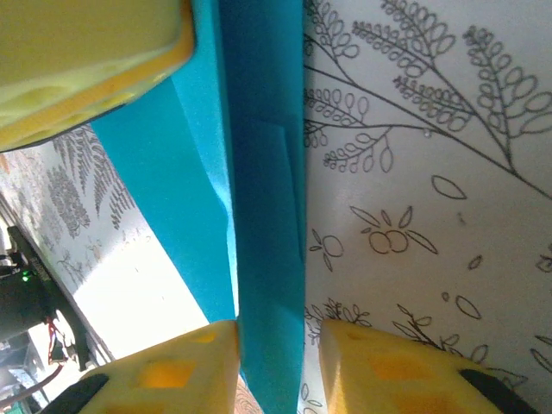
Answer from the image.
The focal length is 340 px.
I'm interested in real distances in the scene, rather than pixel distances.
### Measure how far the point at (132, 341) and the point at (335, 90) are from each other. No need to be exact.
About 21 cm.

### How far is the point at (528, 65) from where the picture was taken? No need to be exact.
About 5 cm.

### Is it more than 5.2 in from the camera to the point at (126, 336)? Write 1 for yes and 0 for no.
1

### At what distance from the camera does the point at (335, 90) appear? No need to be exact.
About 7 cm.

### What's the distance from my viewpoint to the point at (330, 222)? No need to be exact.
About 8 cm.

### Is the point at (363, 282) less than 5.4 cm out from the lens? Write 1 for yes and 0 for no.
0

